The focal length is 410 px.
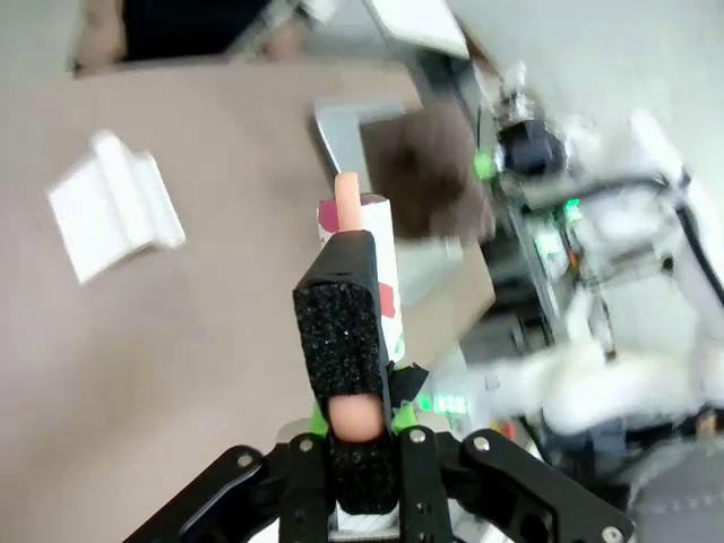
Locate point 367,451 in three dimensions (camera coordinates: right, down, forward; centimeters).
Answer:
(-0.1, 4.4, 10.7)

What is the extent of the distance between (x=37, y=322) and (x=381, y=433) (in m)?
0.39

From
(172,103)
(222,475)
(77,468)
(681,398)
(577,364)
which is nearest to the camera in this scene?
(222,475)

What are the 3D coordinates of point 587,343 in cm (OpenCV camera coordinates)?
(51.3, 12.0, 86.7)

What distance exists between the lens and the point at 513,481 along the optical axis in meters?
0.09

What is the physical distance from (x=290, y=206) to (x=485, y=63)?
341.1 cm

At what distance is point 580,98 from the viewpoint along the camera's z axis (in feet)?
9.35

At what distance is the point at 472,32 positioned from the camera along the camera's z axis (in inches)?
123.34

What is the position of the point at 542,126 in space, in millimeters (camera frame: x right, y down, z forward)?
(225, -216, 471)

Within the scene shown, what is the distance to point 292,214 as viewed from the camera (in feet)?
1.92

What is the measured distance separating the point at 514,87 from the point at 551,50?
320.0cm

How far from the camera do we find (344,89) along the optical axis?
73.8 cm

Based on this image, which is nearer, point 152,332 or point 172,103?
point 152,332

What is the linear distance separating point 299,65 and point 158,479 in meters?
0.68

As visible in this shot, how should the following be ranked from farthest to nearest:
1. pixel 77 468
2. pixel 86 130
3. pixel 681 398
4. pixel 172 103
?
pixel 681 398, pixel 172 103, pixel 86 130, pixel 77 468

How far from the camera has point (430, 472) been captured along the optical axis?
0.317 ft

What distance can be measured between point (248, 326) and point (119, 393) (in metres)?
0.18

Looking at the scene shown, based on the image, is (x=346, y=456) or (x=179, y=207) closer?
(x=346, y=456)

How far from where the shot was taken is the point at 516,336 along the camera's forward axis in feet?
7.18

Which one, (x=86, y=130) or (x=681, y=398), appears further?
(x=681, y=398)

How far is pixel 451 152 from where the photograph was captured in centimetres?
42.3

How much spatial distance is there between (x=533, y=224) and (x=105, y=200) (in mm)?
1887

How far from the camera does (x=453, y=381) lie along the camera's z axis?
949mm
